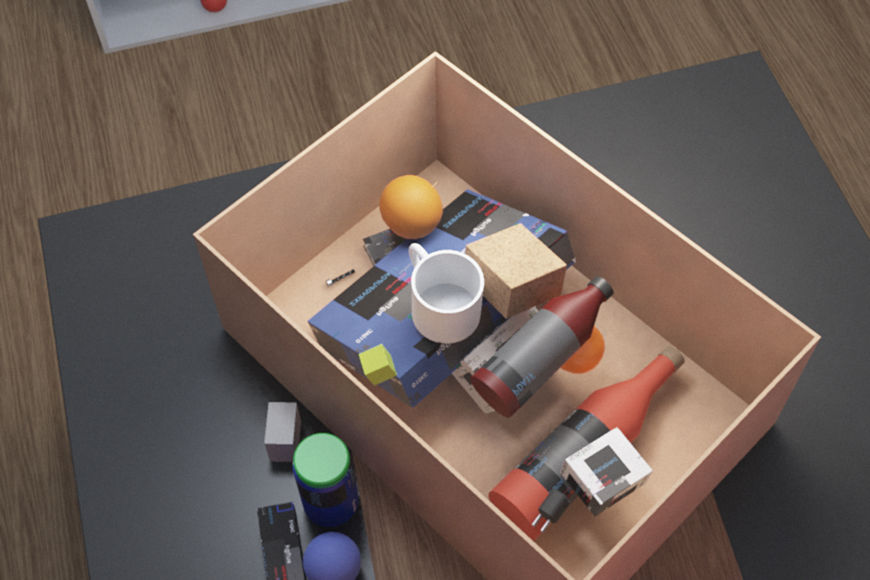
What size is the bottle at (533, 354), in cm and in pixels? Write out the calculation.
Actual span ≈ 20.0 cm
Edge pixels: (486, 401), (606, 282)
Apparent span = √((606 − 486)² + (401 − 282)²) = 169 px
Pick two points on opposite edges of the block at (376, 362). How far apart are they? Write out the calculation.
Actual span ≈ 4.0 cm
Edge pixels: (370, 348), (384, 380)
Apparent span = √((384 − 370)² + (380 − 348)²) = 35 px
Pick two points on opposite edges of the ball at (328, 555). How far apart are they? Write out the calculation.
Actual span ≈ 6.4 cm
Edge pixels: (304, 555), (360, 555)
Apparent span = 360 − 304 = 56 px
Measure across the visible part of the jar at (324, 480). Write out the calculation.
Actual span ≈ 6.5 cm
Edge pixels: (297, 487), (353, 473)
Apparent span = √((353 − 297)² + (487 − 473)²) = 58 px
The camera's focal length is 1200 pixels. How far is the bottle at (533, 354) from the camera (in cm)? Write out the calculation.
Depth = focal length × actual span ÷ apparent span = 1200 × 20.0 ÷ 169 = 142.0 cm
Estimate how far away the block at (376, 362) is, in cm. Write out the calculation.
Depth = focal length × actual span ÷ apparent span = 1200 × 4.0 ÷ 35 = 137.1 cm
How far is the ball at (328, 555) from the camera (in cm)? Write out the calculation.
Depth = focal length × actual span ÷ apparent span = 1200 × 6.4 ÷ 56 = 137.1 cm
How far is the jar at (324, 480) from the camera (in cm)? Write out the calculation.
Depth = focal length × actual span ÷ apparent span = 1200 × 6.5 ÷ 58 = 134.5 cm
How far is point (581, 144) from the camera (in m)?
1.750
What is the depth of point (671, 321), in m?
1.531
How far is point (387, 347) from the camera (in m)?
1.454
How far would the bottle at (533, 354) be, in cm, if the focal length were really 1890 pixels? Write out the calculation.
Depth = focal length × actual span ÷ apparent span = 1890 × 20.0 ÷ 169 = 223.7 cm
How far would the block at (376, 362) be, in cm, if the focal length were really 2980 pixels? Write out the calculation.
Depth = focal length × actual span ÷ apparent span = 2980 × 4.0 ÷ 35 = 340.6 cm
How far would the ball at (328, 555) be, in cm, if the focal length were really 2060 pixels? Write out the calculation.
Depth = focal length × actual span ÷ apparent span = 2060 × 6.4 ÷ 56 = 235.4 cm
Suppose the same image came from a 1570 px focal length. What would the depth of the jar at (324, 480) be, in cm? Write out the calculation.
Depth = focal length × actual span ÷ apparent span = 1570 × 6.5 ÷ 58 = 175.9 cm
